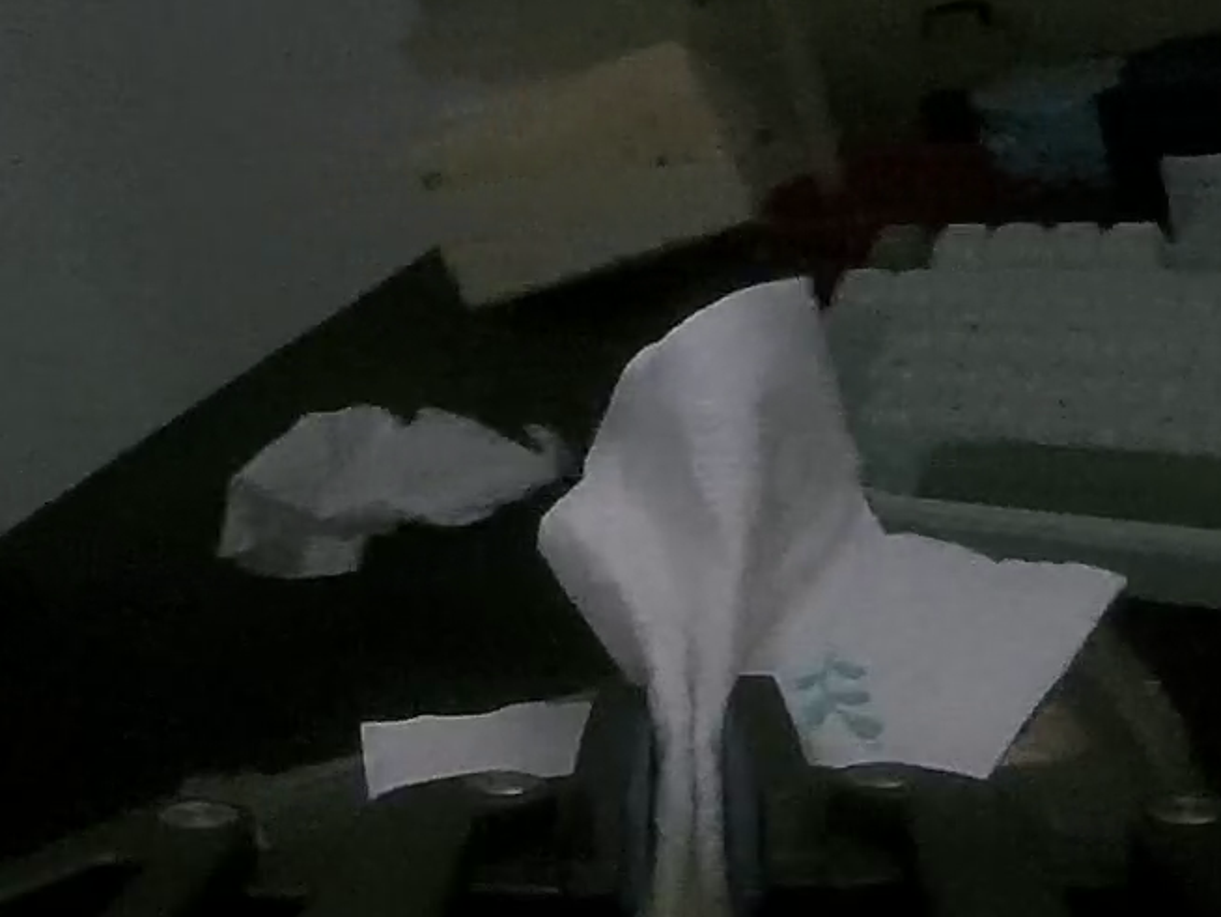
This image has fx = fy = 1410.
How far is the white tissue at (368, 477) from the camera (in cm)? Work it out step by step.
Real size: about 9.2 cm
Opposite edges: (220, 538), (490, 427)
Size in pixels = sqrt((490 - 220)^2 + (538 - 427)^2) = 292 px
Distance from the camera = focal length * real size / size in pixels = 1410 * 9.2 / 292 = 44.4 cm
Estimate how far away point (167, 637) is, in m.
0.417
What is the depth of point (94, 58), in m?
1.027
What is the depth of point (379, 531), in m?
0.434
